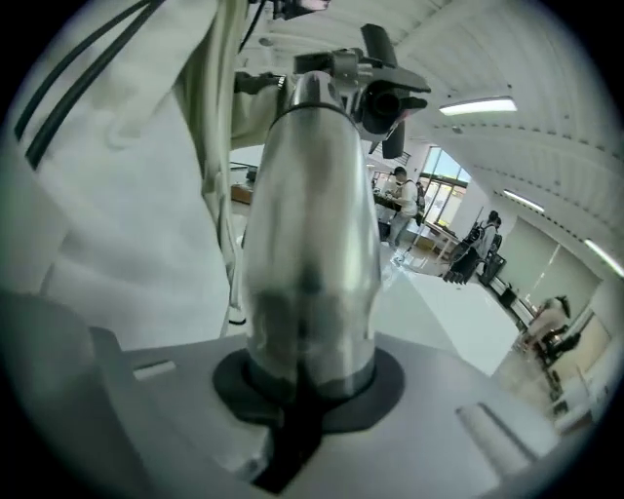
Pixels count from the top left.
the spot at (x=431, y=326) depth (from camera) ... 524mm
the spot at (x=400, y=231) depth from viewpoint ... 3002mm
the spot at (x=317, y=174) depth value ... 63mm
